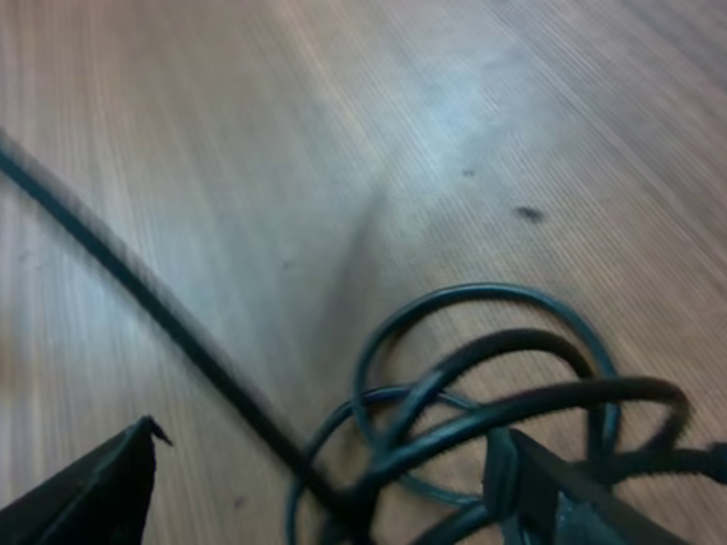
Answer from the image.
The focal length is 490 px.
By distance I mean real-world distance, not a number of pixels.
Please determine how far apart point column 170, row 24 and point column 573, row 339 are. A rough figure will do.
The distance is about 33cm.
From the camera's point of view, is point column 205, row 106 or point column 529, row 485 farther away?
point column 205, row 106
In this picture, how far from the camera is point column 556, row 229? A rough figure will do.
That's 22cm.
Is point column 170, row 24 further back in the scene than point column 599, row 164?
Yes.
